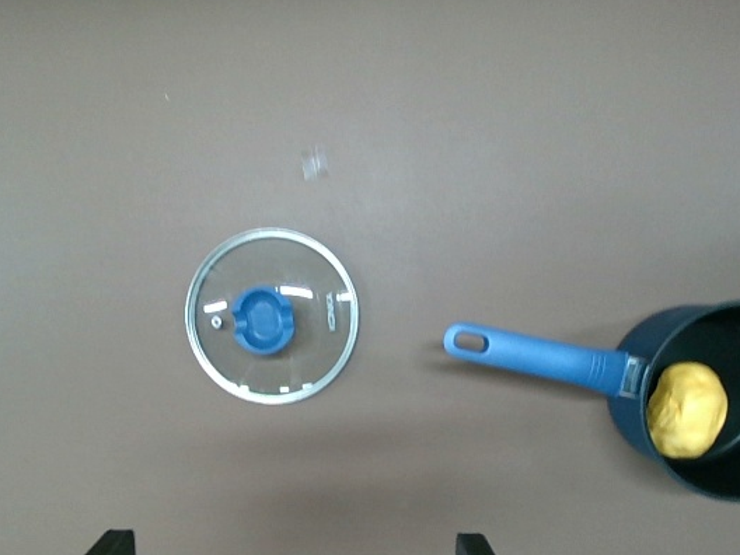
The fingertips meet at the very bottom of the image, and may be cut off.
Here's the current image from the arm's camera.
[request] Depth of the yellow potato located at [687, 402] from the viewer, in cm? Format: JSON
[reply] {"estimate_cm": 45.8}
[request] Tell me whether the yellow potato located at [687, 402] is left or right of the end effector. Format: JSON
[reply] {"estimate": "right"}
